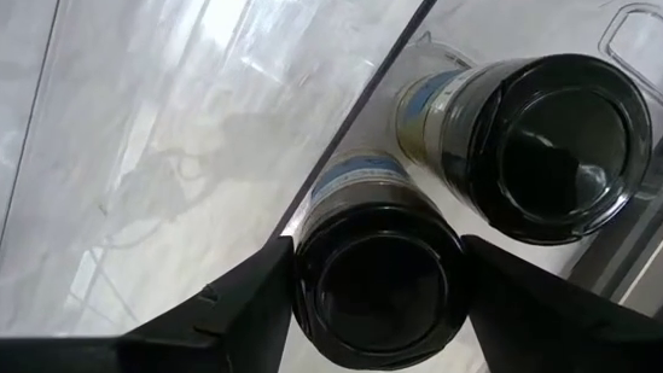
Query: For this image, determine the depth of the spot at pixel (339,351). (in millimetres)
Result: 97mm
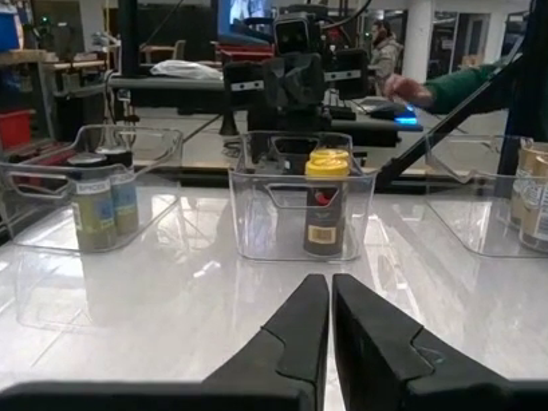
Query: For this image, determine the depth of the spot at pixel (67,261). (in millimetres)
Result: 506mm
